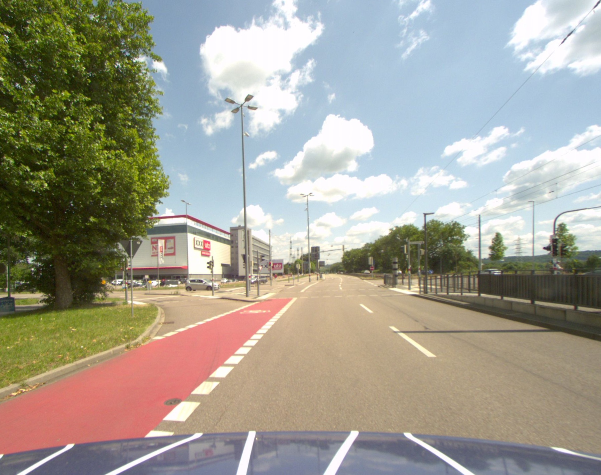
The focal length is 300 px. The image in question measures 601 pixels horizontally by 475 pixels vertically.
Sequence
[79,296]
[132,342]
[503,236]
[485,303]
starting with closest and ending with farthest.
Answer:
[132,342] < [485,303] < [79,296] < [503,236]

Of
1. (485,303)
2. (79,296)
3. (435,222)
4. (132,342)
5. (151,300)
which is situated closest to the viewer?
(132,342)

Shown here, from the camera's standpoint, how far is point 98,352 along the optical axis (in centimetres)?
576

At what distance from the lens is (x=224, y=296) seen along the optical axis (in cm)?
2467

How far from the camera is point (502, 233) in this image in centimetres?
6538

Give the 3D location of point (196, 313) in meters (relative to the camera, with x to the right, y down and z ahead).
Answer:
(-5.07, 3.62, 13.69)

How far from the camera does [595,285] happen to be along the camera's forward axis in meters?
7.50

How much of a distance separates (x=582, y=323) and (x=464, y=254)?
78.8m

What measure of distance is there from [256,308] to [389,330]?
8121 millimetres

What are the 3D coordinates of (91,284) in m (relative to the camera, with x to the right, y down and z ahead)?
(-11.20, 2.40, 14.43)

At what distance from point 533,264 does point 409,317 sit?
56.5 metres

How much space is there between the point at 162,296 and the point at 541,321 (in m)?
27.5

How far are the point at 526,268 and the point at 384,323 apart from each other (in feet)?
198

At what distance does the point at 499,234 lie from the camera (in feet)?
215

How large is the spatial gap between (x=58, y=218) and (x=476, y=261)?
86149 millimetres

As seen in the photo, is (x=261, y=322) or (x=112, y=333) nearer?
(x=112, y=333)

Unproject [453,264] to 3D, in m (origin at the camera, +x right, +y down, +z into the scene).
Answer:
(36.07, 7.04, 80.23)

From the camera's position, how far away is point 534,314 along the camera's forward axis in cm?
900

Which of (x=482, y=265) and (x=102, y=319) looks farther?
(x=482, y=265)

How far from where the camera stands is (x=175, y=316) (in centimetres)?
1274

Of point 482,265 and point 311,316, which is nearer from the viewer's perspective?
point 311,316

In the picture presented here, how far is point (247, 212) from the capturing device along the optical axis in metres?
21.3

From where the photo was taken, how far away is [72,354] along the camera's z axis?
544 cm
